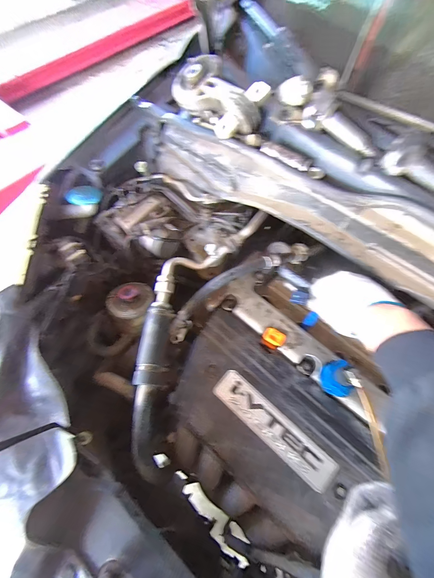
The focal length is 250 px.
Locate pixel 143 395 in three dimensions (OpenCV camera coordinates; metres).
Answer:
(-0.112, 0.162, 0.377)

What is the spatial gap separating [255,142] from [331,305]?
290 millimetres

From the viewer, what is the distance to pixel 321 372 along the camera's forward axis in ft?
1.486

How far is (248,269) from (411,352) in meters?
0.287

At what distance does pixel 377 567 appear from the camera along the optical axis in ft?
0.682

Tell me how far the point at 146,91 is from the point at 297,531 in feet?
2.836

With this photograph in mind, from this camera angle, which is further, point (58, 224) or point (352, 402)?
point (58, 224)

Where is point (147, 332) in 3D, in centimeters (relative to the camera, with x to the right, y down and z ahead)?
(-11.6, 7.3, 41.3)

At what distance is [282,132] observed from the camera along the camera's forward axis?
0.413 meters

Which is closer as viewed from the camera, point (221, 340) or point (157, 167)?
point (221, 340)

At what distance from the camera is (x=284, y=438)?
41.0 centimetres

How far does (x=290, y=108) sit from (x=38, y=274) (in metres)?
0.511

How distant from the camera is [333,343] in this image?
0.524m

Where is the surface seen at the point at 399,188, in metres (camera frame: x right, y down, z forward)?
(0.249, -0.137, 0.338)

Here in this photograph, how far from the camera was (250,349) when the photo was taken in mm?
472

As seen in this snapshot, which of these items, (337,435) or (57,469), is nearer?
(57,469)

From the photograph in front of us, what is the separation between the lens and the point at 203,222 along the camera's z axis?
538 millimetres

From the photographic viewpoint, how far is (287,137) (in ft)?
1.345

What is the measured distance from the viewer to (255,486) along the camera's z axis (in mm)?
400

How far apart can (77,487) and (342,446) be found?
0.395m

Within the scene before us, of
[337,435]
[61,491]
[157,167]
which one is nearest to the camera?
[61,491]

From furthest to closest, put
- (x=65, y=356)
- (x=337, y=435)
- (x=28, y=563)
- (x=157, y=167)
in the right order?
(x=157, y=167)
(x=65, y=356)
(x=337, y=435)
(x=28, y=563)

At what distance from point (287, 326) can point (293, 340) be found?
3.0 centimetres
